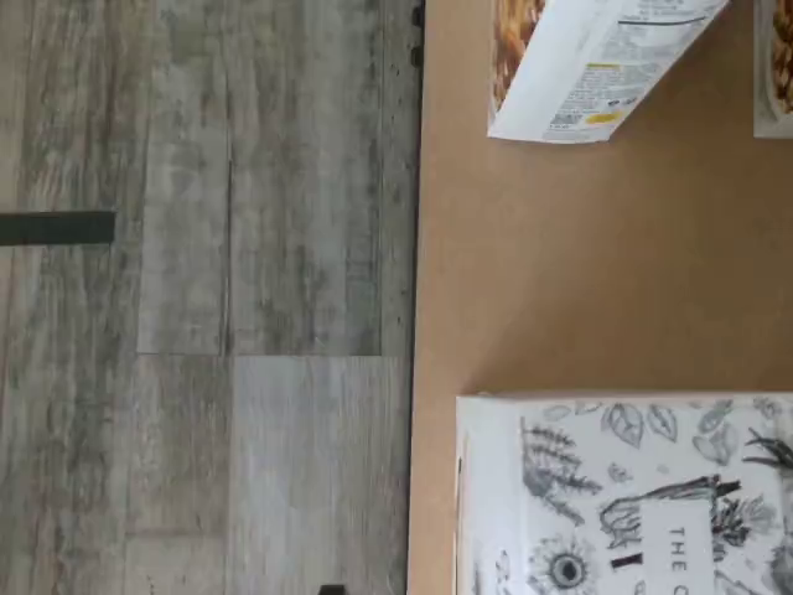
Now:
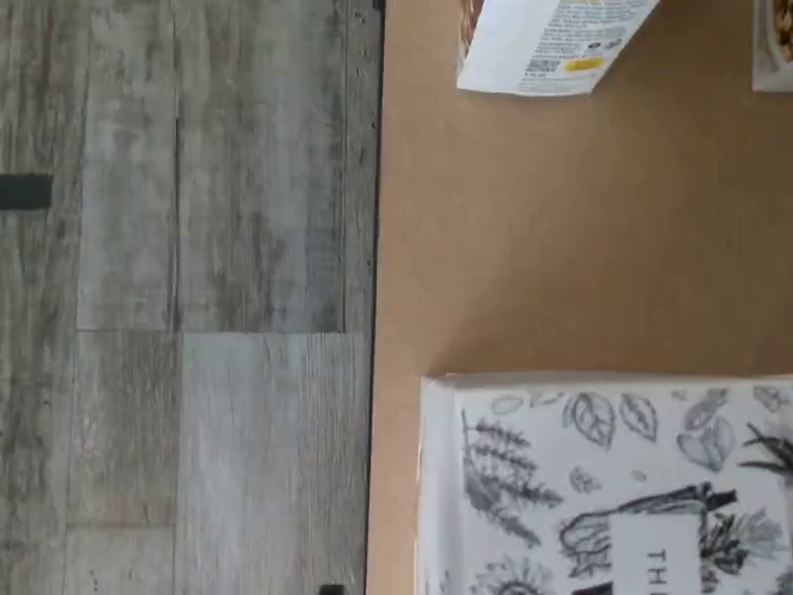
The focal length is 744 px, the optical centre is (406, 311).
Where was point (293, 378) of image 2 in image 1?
[333, 398]
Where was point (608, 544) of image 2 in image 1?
[639, 523]
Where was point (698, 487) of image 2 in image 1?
[709, 478]
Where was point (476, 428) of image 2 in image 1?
[532, 431]
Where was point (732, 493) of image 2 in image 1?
[737, 483]
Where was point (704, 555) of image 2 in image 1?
[714, 532]
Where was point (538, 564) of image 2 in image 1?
[583, 539]
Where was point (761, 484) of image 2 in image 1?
[759, 475]
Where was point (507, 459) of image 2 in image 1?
[557, 456]
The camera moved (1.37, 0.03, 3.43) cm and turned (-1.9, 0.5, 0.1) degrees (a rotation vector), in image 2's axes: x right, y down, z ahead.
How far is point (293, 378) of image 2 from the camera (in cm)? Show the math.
Match in image 1: (333, 398)
Lens distortion: small
With the camera's turn undone = (333, 398) rotated by (1.9, -0.5, -0.1) degrees = (327, 373)
Shift in x = 327 - 293 = 34 px
Pixels from centre = 327 - 406 = -79 px
Depth = (focal length * move right - pixels from centre * move ahead) / shift = (744 * 1.37 - (-79) * 3.43) / 34 = (1019.28 - (-270.97)) / 34 = 1290.25 / 34 = 37.9 cm
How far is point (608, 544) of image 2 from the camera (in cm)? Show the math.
Match in image 1: (639, 523)
Lens distortion: small
With the camera's turn undone = (639, 523) rotated by (1.9, -0.5, -0.1) degrees = (630, 496)
Shift in y = 496 - 544 = -48 px
Pixels from centre = 496 - 311 = 185 px
Depth = (focal length * move down - pixels from centre * move ahead) / shift = (744 * 0.03 - 185 * 3.43) / (-48) = (22.32 - 634.55) / (-48) = -612.23 / (-48) = 12.8 cm
